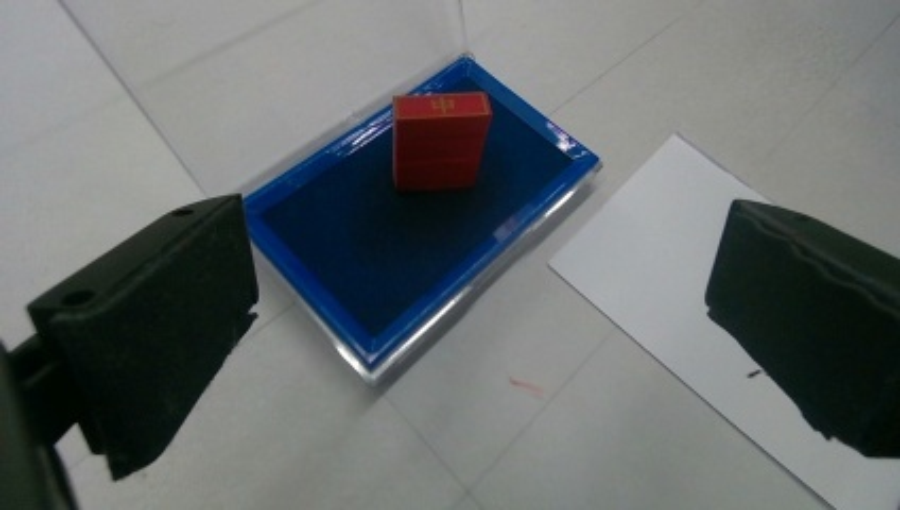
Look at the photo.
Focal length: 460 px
I'd like to know the width of the red block at 442,139.
Answer: 3.2 cm
Tell me the distance from the viewpoint to the red block at 442,139.
Answer: 16.0 cm
please estimate depth for the blue tray at 351,249
Answer: 17.3 cm
